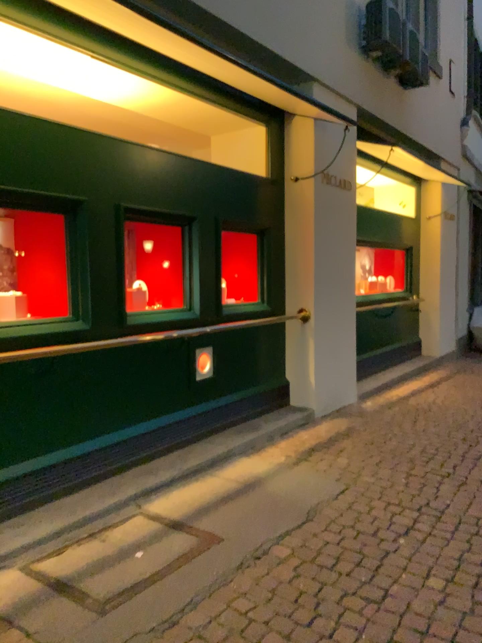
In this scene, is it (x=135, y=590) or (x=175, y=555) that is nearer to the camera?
(x=135, y=590)

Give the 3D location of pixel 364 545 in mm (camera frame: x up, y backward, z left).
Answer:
(-1157, -2699, -623)

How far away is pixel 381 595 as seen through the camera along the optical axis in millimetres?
2295

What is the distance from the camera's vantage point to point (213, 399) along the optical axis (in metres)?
4.38

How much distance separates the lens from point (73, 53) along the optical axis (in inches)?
130

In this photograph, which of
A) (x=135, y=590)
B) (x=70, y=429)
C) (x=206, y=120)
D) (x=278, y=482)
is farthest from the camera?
(x=206, y=120)

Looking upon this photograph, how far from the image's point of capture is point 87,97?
4039 mm

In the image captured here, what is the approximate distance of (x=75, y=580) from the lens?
7.58ft

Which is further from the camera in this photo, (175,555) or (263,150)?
(263,150)

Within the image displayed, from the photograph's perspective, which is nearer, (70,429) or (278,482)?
(70,429)

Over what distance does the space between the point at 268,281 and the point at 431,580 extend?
3.03 m

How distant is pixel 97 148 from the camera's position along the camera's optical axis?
130 inches

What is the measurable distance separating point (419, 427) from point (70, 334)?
3.16 metres

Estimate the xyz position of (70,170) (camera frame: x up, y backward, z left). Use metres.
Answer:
(0.83, -3.12, 0.98)

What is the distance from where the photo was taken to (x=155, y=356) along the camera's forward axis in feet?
12.4

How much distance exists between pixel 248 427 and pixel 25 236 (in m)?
2.31

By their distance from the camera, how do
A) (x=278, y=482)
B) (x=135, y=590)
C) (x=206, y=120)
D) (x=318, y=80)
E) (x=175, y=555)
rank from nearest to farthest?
(x=135, y=590) < (x=175, y=555) < (x=278, y=482) < (x=206, y=120) < (x=318, y=80)

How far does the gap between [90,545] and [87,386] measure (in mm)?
976

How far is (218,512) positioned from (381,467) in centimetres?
137

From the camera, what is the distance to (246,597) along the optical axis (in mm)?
2225

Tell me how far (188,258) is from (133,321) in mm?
792

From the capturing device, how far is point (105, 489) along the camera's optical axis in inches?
125

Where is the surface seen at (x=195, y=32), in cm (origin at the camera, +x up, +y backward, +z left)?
(157, -300, 25)
